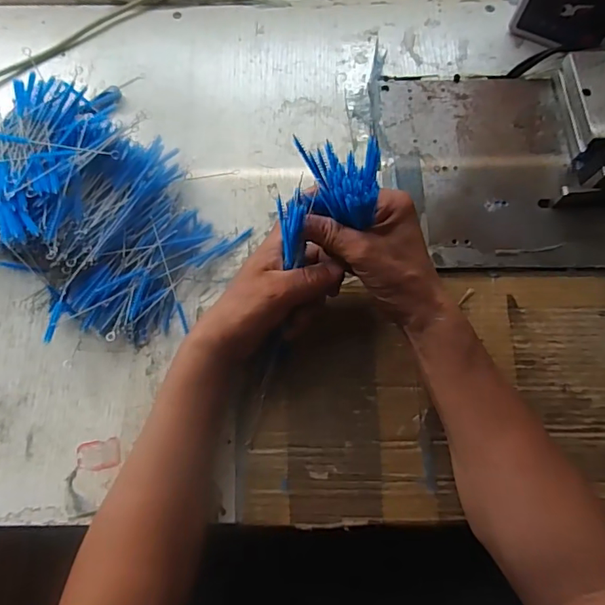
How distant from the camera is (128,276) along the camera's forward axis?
0.450 metres

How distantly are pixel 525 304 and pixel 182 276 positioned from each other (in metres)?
0.328

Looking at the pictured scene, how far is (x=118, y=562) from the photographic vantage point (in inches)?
13.97

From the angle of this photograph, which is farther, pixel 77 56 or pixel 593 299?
pixel 77 56

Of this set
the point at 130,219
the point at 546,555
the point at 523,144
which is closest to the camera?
the point at 546,555

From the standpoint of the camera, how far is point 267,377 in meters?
0.435

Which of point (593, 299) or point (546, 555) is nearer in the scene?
point (546, 555)

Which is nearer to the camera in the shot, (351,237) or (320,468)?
(351,237)

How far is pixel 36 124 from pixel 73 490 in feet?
1.089

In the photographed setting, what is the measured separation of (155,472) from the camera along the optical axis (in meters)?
0.376

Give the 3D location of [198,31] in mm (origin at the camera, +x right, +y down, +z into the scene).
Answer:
(-130, -339, 565)

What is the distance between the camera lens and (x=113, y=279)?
0.446 meters

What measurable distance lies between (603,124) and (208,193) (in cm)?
40.3

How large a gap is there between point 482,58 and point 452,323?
0.374m

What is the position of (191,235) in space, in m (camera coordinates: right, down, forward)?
(-0.112, -0.069, 0.479)

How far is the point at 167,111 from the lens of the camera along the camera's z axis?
0.530 metres

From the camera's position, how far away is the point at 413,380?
448 mm

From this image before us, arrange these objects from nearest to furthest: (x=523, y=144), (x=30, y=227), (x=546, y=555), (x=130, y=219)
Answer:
(x=546, y=555)
(x=30, y=227)
(x=130, y=219)
(x=523, y=144)

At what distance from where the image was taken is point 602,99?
0.480 m

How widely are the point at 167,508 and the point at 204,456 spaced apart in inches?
1.71

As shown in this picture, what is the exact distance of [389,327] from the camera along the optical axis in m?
0.456

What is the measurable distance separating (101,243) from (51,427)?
0.167m

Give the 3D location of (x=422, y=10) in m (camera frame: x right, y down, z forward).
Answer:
(0.152, -0.371, 0.576)
